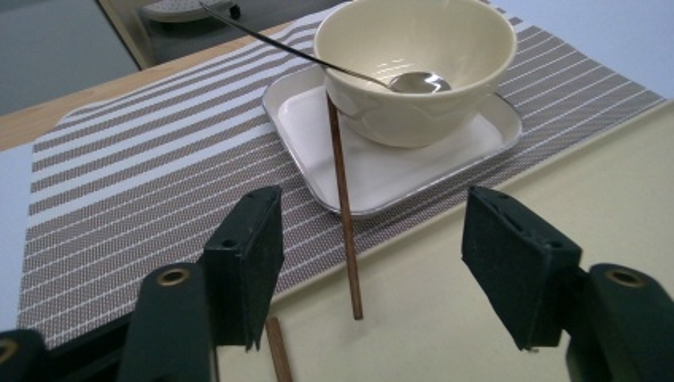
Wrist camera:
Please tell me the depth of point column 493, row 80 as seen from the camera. Approximately 18.0 cm.
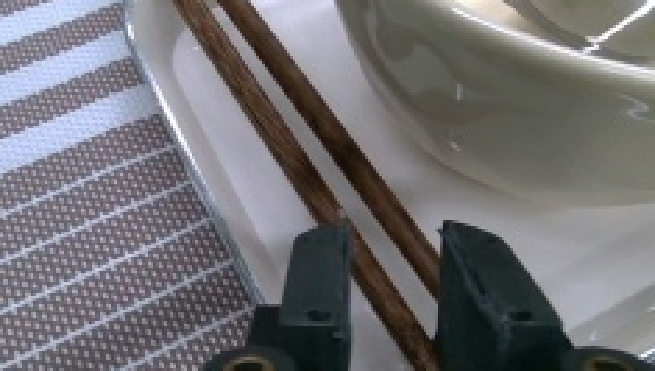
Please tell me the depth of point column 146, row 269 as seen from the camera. Approximately 13.8 cm.
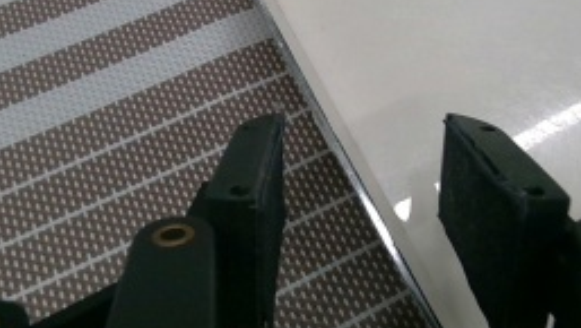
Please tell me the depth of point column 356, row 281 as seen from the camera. Approximately 11.2 cm.
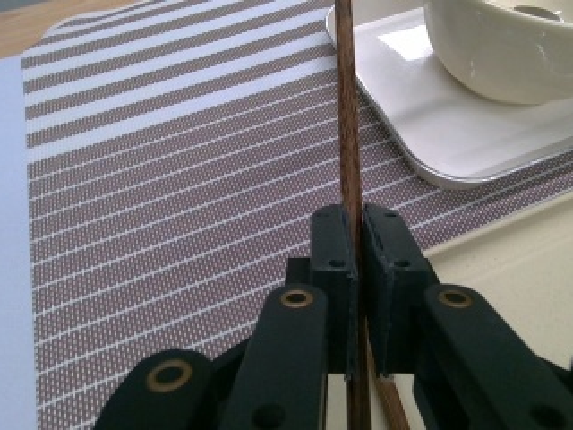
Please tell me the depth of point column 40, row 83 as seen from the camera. Approximately 24.8 cm.
